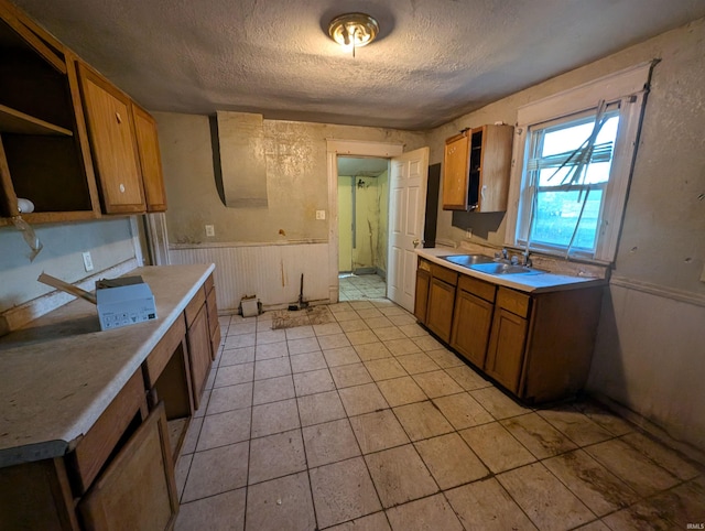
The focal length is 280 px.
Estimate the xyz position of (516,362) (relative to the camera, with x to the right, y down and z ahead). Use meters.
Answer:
(1.12, 0.66, 1.91)

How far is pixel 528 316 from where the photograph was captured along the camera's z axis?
1812mm

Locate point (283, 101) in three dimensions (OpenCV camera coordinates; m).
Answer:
(-0.65, -1.56, 2.66)

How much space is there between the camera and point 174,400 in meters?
1.75

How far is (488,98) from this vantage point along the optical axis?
2.56 meters

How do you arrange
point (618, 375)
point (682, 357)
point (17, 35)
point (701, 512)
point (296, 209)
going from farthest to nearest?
point (296, 209) → point (618, 375) → point (682, 357) → point (701, 512) → point (17, 35)

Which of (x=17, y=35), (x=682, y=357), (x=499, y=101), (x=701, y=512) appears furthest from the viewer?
(x=499, y=101)

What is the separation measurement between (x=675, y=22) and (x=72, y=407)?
3.04 metres

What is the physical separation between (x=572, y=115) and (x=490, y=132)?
0.56 m

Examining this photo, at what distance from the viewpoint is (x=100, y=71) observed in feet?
6.70

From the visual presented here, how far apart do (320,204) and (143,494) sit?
3.04m

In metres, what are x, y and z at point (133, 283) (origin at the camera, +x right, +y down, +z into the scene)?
(-1.06, 0.09, 1.35)

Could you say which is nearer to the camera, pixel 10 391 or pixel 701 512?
pixel 10 391

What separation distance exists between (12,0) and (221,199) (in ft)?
6.46

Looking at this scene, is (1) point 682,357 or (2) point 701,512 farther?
(1) point 682,357

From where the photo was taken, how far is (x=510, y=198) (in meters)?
2.53

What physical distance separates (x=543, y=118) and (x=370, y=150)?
1.88m

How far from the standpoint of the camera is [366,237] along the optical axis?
555cm

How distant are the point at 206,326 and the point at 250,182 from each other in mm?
1747

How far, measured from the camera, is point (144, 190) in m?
2.00

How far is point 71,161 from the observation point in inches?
53.1

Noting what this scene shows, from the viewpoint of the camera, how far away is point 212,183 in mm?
3178
